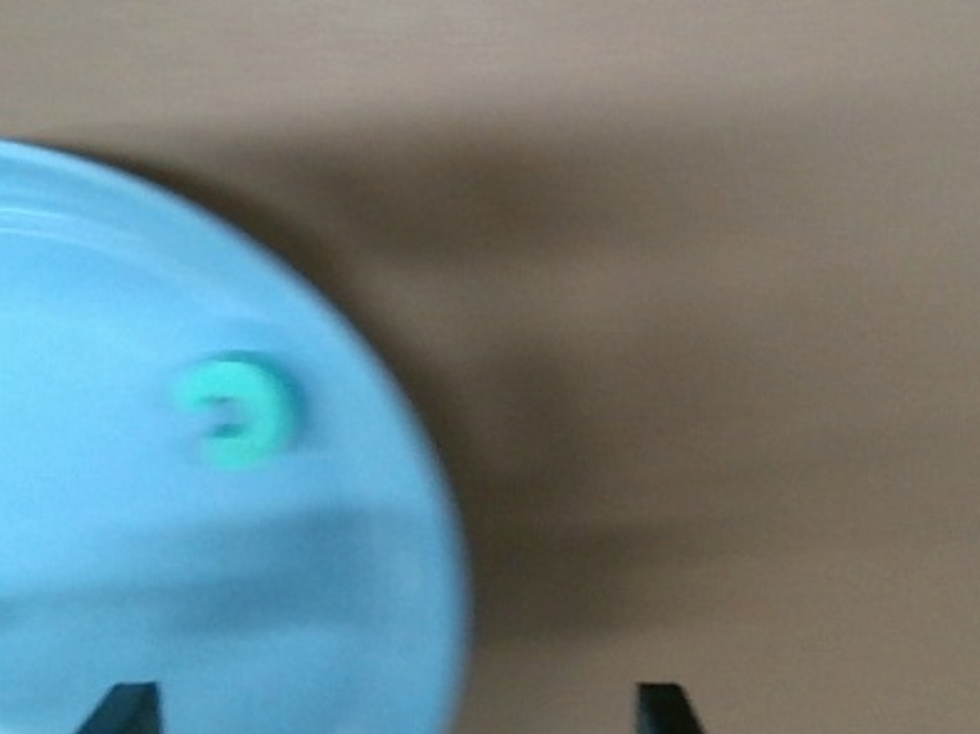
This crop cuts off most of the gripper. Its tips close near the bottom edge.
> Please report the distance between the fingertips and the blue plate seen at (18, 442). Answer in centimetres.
10.3 centimetres
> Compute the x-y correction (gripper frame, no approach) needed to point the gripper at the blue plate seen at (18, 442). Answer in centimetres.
8.4 centimetres to the left, 3.9 centimetres up
